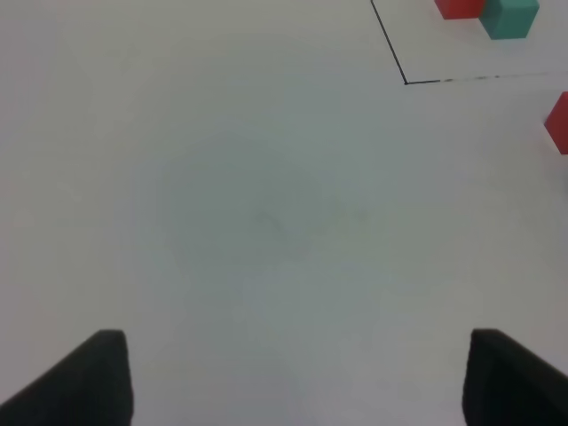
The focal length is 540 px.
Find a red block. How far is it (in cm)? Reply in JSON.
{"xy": [555, 122], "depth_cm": 47.4}
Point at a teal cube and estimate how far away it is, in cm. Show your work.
Location: (506, 18)
Endpoints: (480, 19), (533, 19)
Apparent size = 533 − 480 = 53 px
Actual size ≈ 5.3 cm
Depth = focal length × actual size / apparent size = 540 × 5.3 / 53 = 54.0 cm
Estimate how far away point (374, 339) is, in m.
0.360
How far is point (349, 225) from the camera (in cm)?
41.6
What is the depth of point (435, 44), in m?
0.560
